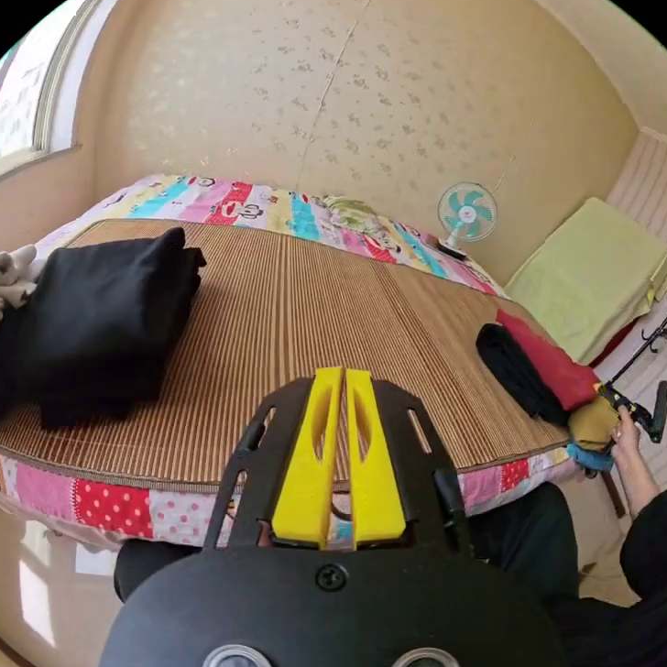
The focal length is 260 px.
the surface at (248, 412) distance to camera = 35.1cm
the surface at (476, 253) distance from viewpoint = 194.0cm
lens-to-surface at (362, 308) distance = 69.3cm
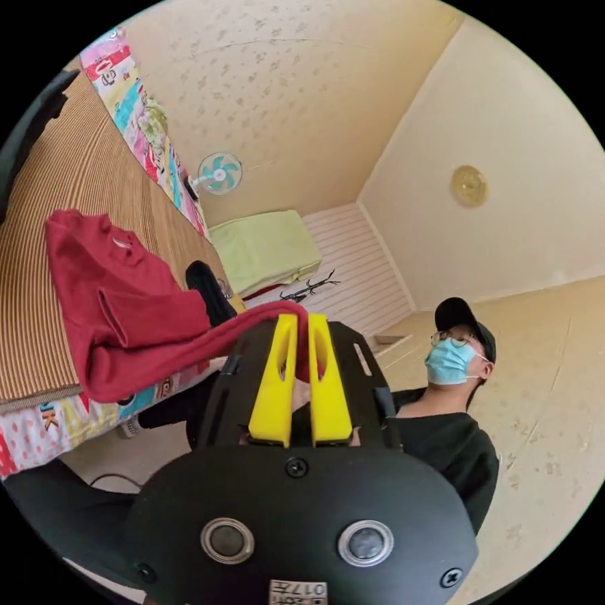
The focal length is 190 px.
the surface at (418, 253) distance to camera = 255.7cm
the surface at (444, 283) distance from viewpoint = 227.2cm
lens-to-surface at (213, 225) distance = 233.9cm
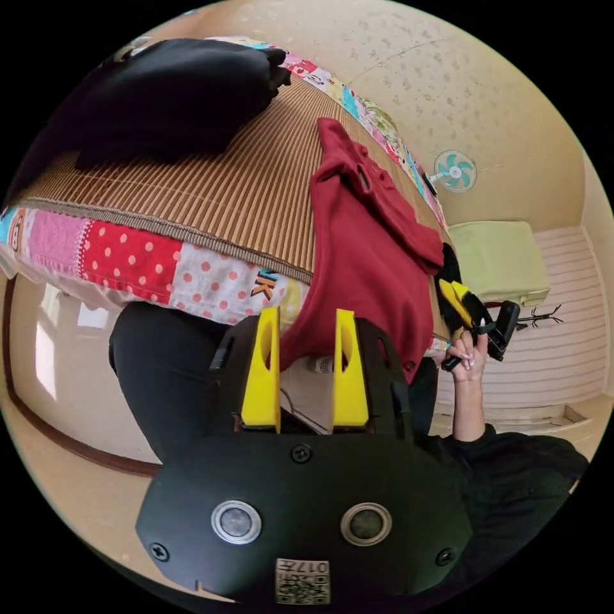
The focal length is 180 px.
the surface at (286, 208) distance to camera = 21.1cm
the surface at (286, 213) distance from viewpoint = 20.9cm
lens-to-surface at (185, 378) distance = 15.5cm
